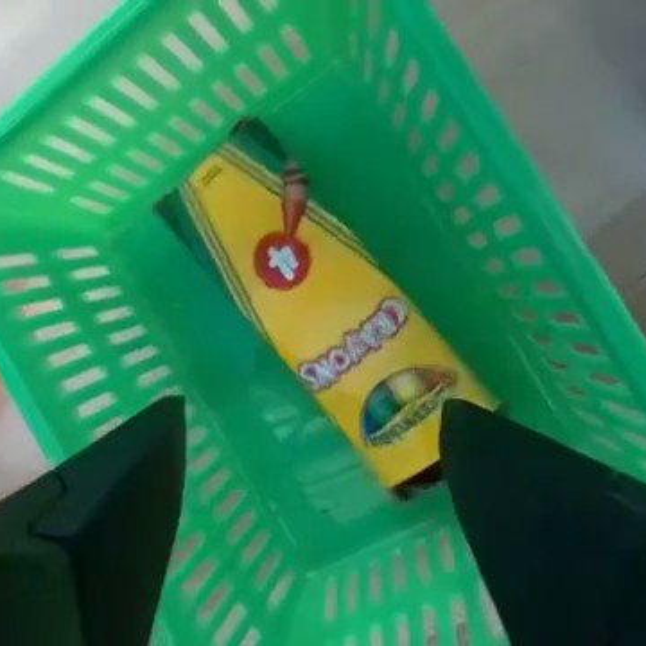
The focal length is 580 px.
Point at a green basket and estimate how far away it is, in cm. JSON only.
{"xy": [36, 124], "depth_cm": 12.4}
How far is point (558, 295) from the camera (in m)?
0.11
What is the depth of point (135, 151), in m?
0.15
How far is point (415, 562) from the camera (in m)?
0.16
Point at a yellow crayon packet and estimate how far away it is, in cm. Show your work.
Pixel: (325, 323)
Edge pixels: (278, 351), (378, 268)
Apparent span = √((378 − 278)² + (351 − 268)²) = 130 px
Actual span ≈ 3.3 cm
Distance from the camera = focal length × actual span / apparent span = 580 × 3.3 / 130 = 14.7 cm
